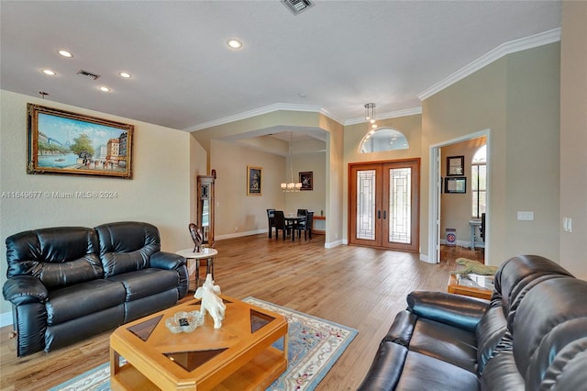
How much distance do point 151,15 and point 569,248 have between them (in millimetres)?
4772

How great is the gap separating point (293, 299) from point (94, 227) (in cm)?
274

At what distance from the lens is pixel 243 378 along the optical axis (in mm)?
1623

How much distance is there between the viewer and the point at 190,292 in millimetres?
3418

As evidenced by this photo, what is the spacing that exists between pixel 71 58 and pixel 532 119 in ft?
21.7

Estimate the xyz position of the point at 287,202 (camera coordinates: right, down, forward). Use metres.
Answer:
(-0.25, 0.29, 10.27)

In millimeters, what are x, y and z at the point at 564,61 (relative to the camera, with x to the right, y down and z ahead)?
(2503, -1241, 2250)

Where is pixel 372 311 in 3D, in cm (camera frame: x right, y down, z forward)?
(95, 138, 290)

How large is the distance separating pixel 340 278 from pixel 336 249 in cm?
229

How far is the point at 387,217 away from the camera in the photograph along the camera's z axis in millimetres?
6430

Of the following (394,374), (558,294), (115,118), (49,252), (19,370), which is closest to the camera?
(558,294)

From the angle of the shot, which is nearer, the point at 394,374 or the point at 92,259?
the point at 394,374

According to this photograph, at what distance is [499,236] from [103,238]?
208 inches

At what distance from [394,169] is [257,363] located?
5.75 metres

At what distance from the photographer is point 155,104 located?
5.60 meters

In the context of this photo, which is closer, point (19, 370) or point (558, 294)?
point (558, 294)

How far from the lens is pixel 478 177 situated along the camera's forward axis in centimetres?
649

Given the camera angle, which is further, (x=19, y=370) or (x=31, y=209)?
(x=31, y=209)

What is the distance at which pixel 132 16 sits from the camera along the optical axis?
2809 millimetres

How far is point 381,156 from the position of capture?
643cm

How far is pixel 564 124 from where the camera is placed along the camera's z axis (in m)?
2.21

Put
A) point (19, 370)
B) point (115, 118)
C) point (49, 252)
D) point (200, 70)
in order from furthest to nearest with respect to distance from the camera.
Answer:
1. point (200, 70)
2. point (115, 118)
3. point (49, 252)
4. point (19, 370)

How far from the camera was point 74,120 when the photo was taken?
2.96 m
